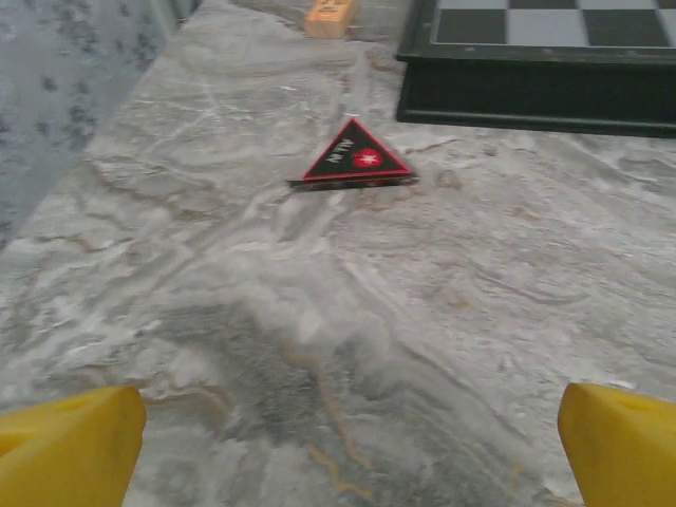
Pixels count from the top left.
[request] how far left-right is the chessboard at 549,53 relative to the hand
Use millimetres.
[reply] right 105mm
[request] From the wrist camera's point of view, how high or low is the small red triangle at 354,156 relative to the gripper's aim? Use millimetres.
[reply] up 21mm
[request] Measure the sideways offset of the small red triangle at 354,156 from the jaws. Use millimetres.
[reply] right 3mm
